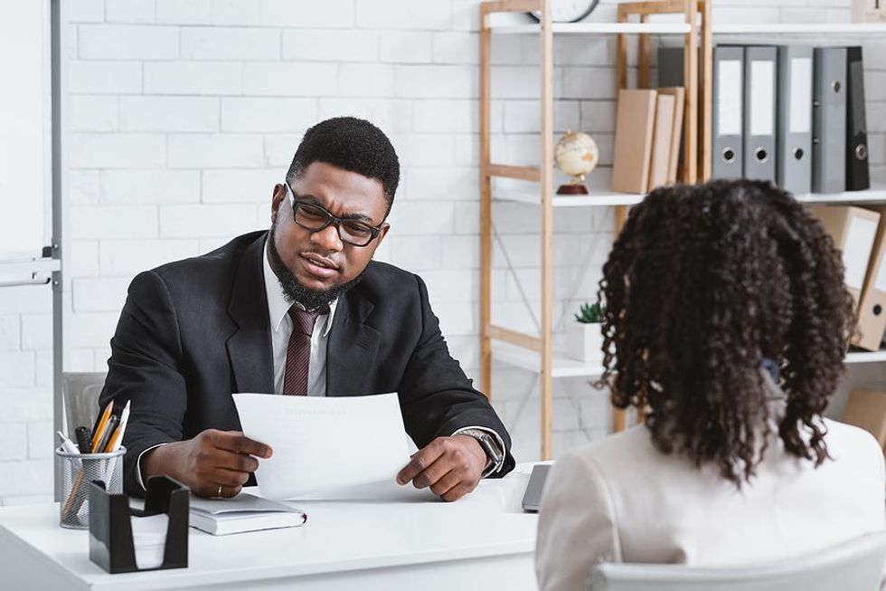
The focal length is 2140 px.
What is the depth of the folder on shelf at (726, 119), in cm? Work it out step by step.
Edge pixels: (729, 45), (727, 178)
Actual size ≈ 35.4 cm
Size in the image = sqrt((729 - 727)^2 + (178 - 45)^2) = 133 px
Depth = focal length * actual size / size in the image = 2140 * 35.4 / 133 = 569.6 cm
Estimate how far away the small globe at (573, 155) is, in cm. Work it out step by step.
Edge pixels: (575, 131), (575, 178)
Actual size ≈ 12.7 cm
Size in the image = 178 - 131 = 47 px
Depth = focal length * actual size / size in the image = 2140 * 12.7 / 47 = 578.3 cm
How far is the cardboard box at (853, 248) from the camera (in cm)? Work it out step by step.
Edge pixels: (811, 205), (857, 300)
Actual size ≈ 30.0 cm
Size in the image = sqrt((857 - 811)^2 + (300 - 205)^2) = 106 px
Depth = focal length * actual size / size in the image = 2140 * 30.0 / 106 = 605.7 cm
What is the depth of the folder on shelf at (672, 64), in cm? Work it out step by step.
Edge pixels: (670, 46), (671, 87)
Actual size ≈ 11.3 cm
Size in the image = sqrt((671 - 670)^2 + (87 - 46)^2) = 41 px
Depth = focal length * actual size / size in the image = 2140 * 11.3 / 41 = 589.8 cm
